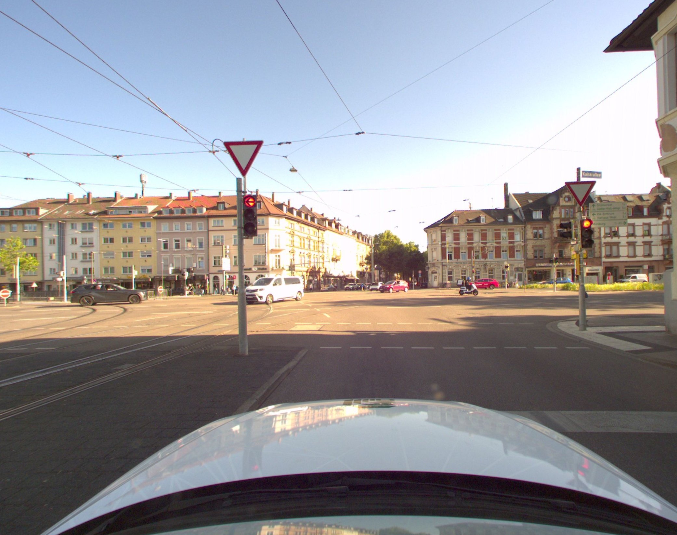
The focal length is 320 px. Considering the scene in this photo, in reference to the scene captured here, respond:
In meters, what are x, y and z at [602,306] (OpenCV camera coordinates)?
(12.97, 1.89, 14.31)

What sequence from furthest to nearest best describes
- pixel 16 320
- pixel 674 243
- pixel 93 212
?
pixel 93 212, pixel 16 320, pixel 674 243

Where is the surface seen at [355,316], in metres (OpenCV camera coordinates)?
(0.74, 1.98, 12.86)

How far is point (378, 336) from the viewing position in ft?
27.2

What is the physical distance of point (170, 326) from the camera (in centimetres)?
1140

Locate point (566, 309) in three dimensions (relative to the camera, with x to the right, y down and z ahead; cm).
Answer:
(1068, 192, 1378)

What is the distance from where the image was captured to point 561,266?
51920mm

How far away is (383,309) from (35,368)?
12.3 metres

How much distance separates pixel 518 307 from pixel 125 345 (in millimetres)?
15825

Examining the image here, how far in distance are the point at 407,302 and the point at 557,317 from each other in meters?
9.37

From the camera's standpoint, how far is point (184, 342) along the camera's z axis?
8013 millimetres

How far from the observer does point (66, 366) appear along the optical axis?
6.09m

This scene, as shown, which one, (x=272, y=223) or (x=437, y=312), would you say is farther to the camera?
(x=272, y=223)

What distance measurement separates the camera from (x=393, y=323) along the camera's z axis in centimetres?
1071

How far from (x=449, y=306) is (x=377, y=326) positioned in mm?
7716

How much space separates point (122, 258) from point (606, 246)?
291 ft

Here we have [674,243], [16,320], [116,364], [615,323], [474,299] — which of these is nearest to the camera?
[116,364]

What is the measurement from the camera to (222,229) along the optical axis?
60666 mm

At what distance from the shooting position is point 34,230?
66612 mm

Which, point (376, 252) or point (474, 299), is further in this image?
point (376, 252)

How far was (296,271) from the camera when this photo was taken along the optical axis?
64.5 meters

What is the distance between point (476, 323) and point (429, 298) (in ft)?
41.6

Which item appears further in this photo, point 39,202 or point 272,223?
point 39,202
